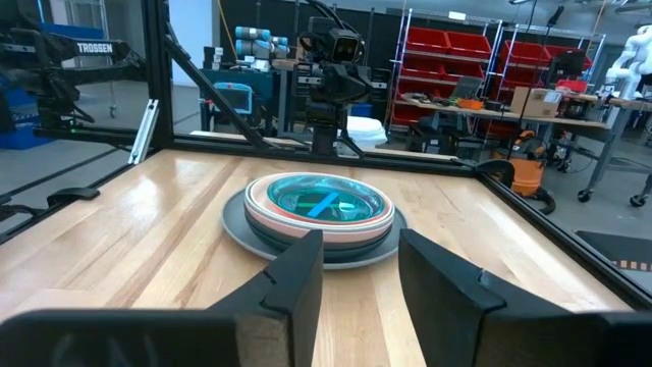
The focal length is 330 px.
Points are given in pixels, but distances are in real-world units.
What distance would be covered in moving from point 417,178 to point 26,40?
787mm

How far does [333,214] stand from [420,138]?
9.813 feet

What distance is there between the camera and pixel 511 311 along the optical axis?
5.7cm

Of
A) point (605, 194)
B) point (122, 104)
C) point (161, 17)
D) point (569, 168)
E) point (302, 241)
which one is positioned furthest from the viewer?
point (569, 168)

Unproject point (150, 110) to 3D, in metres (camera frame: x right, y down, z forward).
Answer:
(-0.357, -0.152, 0.664)

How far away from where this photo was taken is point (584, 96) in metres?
3.002

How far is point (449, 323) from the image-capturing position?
2.77 inches

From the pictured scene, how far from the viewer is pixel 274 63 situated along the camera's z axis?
8.183 ft

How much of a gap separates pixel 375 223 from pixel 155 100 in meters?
0.545

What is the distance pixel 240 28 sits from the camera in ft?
8.061

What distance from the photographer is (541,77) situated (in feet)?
12.148

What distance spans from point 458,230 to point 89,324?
531 millimetres

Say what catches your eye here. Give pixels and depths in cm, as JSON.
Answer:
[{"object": "teal plate", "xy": [328, 197], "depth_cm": 46.7}]

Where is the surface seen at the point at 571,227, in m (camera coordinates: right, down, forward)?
(1.973, 0.341, 2.643)

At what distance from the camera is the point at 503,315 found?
0.182ft

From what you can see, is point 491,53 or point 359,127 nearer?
point 359,127

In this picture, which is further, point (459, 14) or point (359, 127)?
point (459, 14)

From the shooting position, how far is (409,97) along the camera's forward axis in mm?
3396
